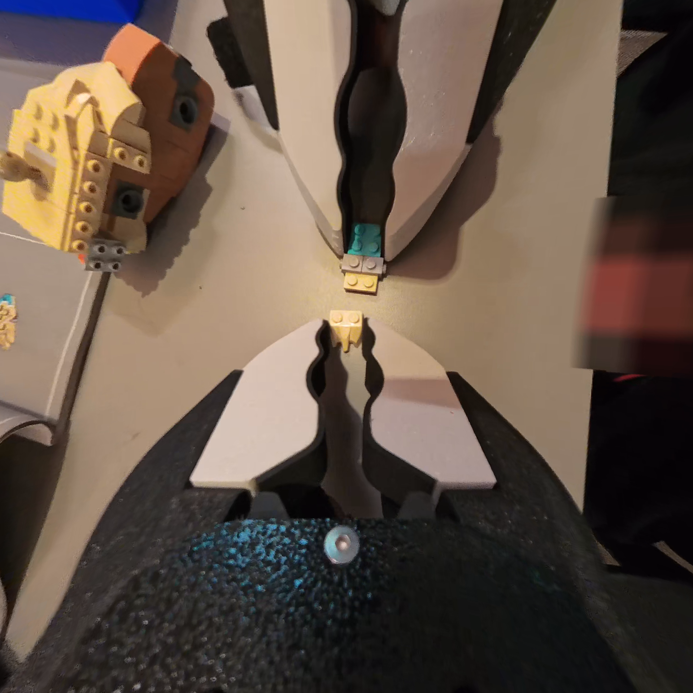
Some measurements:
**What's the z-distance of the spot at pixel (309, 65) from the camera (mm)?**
About 93mm

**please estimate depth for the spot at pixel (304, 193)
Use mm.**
About 123mm

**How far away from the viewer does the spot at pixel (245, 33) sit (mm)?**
About 90mm

